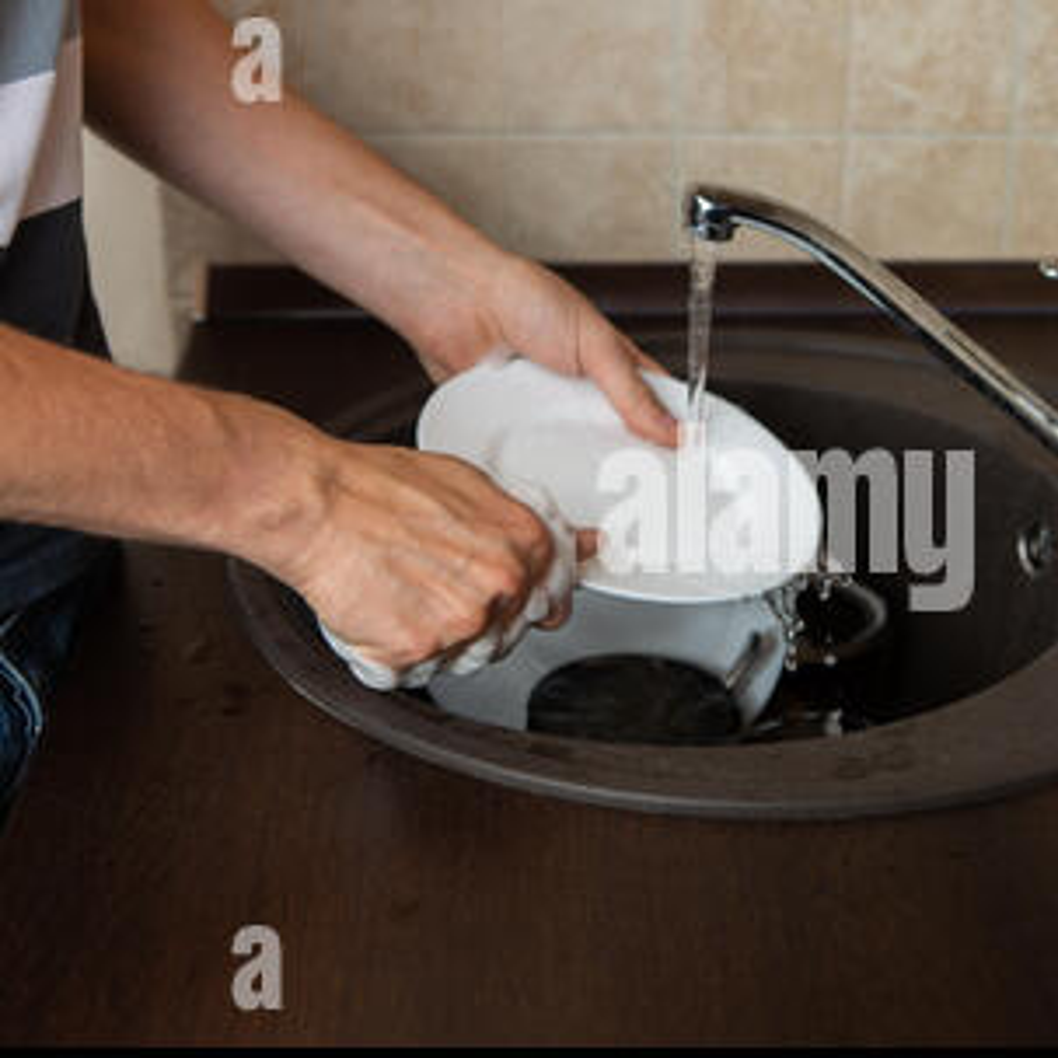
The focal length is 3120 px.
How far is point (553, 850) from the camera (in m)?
1.245
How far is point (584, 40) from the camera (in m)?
1.679
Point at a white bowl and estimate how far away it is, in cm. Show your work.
Pixel: (637, 480)
Opposite edges: (431, 399), (815, 556)
Span in the image = sqrt((815 - 431)^2 + (556 - 399)^2) = 415 px
Actual span ≈ 20.0 cm
Distance from the camera = focal length * actual span / span in the image = 3120 * 20.0 / 415 = 150.4 cm
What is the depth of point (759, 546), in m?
1.469
